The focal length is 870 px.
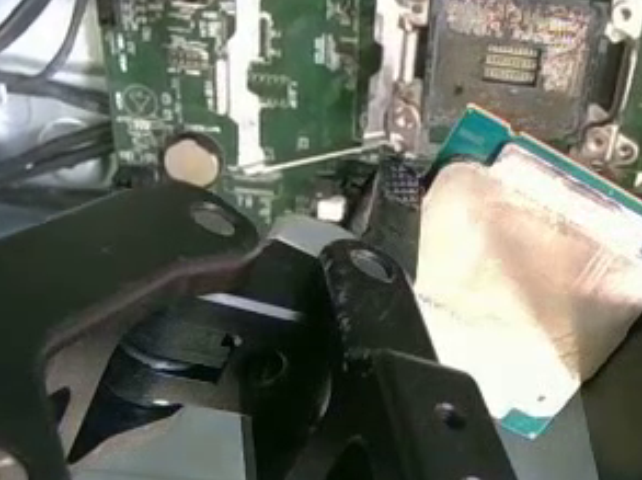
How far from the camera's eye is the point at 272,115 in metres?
0.33

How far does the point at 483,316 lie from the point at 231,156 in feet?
0.69

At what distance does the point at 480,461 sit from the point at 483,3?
238 mm

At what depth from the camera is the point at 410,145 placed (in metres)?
0.32

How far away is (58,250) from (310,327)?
0.03 meters

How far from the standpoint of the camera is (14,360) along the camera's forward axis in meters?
0.07

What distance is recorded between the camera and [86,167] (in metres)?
0.37

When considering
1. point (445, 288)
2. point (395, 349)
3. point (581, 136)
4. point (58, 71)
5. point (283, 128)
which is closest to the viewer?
point (395, 349)

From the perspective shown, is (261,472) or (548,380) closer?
(261,472)

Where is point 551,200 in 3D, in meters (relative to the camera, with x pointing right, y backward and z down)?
(0.036, -0.134, -0.006)

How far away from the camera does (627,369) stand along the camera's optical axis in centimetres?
13.8

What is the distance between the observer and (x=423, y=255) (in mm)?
141

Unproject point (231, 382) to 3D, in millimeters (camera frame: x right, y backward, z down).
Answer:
(-11, -111, 18)

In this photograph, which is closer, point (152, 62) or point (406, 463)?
point (406, 463)

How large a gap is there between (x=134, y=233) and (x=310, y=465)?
0.03 meters

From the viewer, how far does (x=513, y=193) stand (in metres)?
0.13

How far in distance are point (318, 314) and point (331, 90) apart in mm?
220

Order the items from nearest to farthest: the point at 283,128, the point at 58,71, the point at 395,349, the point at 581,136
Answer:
1. the point at 395,349
2. the point at 581,136
3. the point at 283,128
4. the point at 58,71

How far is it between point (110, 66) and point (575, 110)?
16.6 cm

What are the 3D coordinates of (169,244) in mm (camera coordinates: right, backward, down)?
(-16, -100, 1)

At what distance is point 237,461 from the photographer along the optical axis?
0.845 ft

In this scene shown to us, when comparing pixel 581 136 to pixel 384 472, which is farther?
pixel 581 136

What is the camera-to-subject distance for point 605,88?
0.30m
